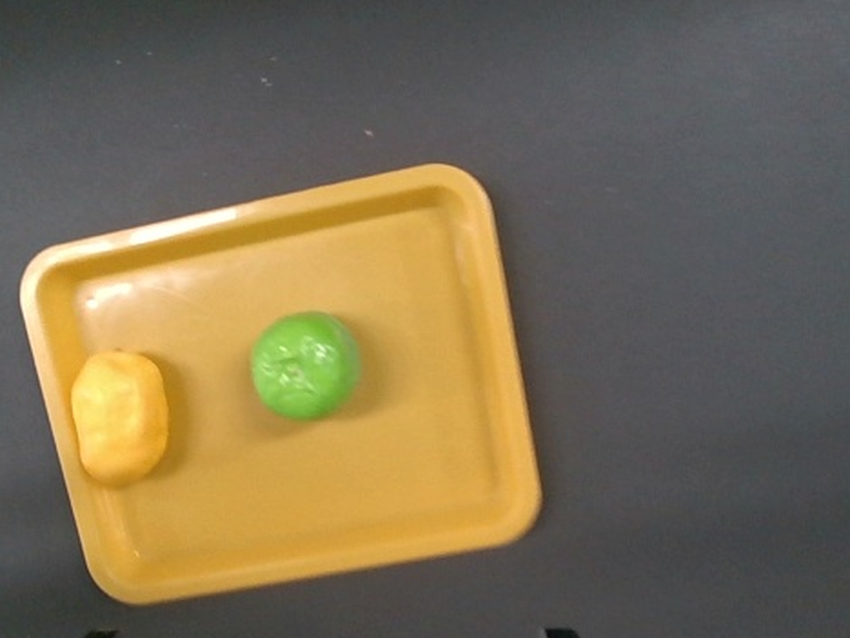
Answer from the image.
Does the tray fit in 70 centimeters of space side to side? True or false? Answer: true
